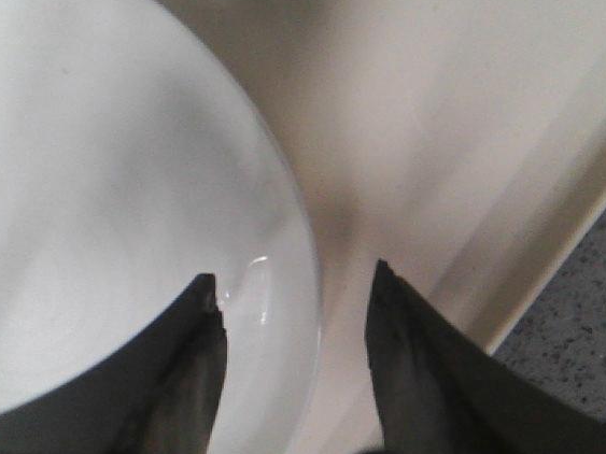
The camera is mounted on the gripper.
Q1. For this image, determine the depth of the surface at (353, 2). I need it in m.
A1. 0.133 m.

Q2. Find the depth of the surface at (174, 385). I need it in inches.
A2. 3.3 in.

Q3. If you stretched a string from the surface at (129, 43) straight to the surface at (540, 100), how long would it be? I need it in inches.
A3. 4.3 in.

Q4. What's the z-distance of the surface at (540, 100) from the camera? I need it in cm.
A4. 13.9 cm.

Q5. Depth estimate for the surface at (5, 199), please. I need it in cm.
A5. 15.2 cm.

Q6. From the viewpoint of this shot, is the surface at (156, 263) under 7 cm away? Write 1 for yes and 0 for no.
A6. 0

